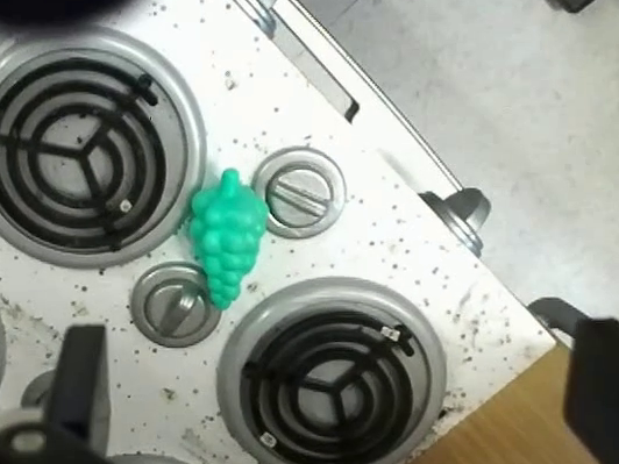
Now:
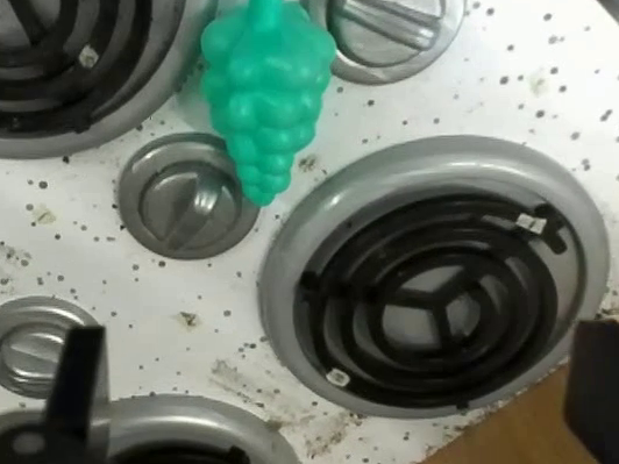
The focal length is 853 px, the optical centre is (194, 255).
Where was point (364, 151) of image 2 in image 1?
[288, 282]
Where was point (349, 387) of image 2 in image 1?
[276, 449]
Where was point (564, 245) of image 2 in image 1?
[413, 351]
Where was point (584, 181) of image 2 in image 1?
[426, 313]
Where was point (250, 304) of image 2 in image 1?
[211, 385]
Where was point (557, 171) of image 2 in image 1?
[408, 305]
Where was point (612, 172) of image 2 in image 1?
[443, 308]
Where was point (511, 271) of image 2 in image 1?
[381, 369]
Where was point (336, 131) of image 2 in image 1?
[270, 268]
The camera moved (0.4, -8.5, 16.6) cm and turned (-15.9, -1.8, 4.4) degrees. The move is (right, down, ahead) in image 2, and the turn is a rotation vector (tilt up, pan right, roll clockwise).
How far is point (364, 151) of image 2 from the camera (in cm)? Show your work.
Match in image 1: (288, 282)
Lens distortion: small
Without the rotation = (288, 282) rotated by (15.9, 1.8, -4.4) degrees = (311, 32)
Shift in y = 32 − 151 = -119 px
Pixels from centre = 32 − 255 = -223 px
Depth = (focal length × move down − pixels from centre × move ahead) ÷ shift = (853 × (-8.5) − (-223) × 16.6) ÷ (-119) = (-7250.5 − (-3701.8)) ÷ (-119) = -3548.7 ÷ (-119) = 29.8 cm
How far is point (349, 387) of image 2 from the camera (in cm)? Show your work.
Match in image 1: (276, 449)
Lens distortion: small
Without the rotation = (276, 449) rotated by (15.9, 1.8, -4.4) degrees = (306, 202)
Shift in y = 202 − 387 = -185 px
Pixels from centre = 202 − 255 = -53 px
Depth = (focal length × move down − pixels from centre × move ahead) ÷ shift = (853 × (-8.5) − (-53) × 16.6) ÷ (-185) = (-7250.5 − (-879.8)) ÷ (-185) = -6370.7 ÷ (-185) = 34.4 cm
